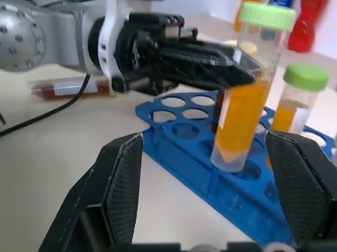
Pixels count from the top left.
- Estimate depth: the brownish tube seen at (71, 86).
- approximately 36.3 cm
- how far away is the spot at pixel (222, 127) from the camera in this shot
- approximately 19.7 cm
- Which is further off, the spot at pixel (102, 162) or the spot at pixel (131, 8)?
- the spot at pixel (131, 8)
